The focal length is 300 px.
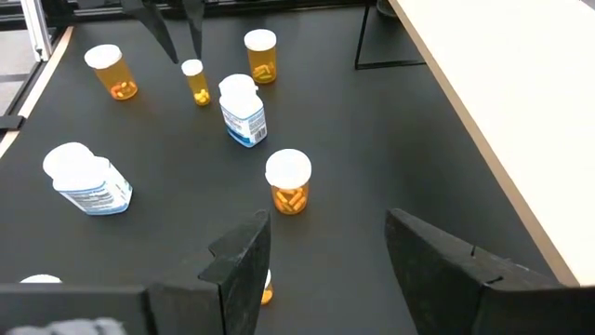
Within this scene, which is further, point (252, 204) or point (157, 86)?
point (157, 86)

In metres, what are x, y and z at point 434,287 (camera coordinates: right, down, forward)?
(0.034, 0.029, 0.074)

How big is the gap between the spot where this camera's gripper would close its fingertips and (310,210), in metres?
0.236

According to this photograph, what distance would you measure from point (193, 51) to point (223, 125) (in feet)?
0.612

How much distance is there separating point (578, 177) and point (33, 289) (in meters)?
0.264

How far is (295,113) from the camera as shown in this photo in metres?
0.431

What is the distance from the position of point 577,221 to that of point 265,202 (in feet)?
0.878

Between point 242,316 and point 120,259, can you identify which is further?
point 120,259

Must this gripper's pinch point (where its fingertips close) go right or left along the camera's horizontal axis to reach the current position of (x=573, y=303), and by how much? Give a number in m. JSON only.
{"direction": "right", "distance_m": 0.027}

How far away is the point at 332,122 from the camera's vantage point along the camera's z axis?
0.422 metres

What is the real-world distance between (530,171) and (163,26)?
400 millimetres

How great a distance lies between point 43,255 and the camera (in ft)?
1.034

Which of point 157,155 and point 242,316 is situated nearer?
point 242,316

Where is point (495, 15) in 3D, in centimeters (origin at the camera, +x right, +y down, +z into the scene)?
(20.1, -15.7, 30.6)

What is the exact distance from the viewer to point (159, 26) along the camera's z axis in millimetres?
358

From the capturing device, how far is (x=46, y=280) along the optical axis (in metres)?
0.236

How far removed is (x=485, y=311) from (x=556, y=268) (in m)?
0.155

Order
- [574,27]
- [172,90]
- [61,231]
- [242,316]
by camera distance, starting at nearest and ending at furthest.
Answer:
1. [242,316]
2. [574,27]
3. [61,231]
4. [172,90]

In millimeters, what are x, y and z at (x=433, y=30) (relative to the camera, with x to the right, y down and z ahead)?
(130, -134, 289)

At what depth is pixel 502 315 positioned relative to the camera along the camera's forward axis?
53mm

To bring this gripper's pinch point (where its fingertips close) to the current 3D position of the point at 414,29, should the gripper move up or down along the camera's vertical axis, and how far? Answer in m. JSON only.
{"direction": "up", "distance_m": 0.155}

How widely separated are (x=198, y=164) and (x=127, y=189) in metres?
0.084

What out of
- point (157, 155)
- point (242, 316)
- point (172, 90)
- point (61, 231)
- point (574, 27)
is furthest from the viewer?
point (172, 90)

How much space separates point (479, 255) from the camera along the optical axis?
69mm

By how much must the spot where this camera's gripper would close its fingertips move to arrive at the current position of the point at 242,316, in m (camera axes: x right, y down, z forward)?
(-0.024, 0.017, -0.038)

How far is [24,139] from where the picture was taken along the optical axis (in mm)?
407

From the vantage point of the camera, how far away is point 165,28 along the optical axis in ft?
1.211
